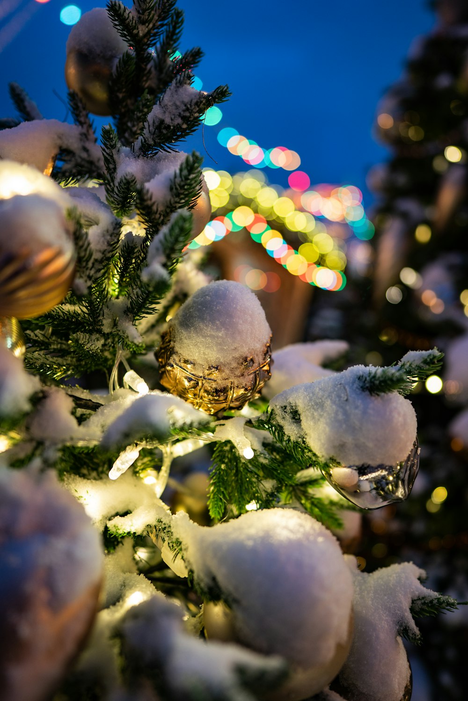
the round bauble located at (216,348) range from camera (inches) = 12.4
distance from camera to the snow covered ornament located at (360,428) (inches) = 10.4
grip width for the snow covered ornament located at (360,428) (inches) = 3.3
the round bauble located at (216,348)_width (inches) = 3.0
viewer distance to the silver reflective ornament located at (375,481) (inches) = 11.0
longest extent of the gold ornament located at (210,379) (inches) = 2.9
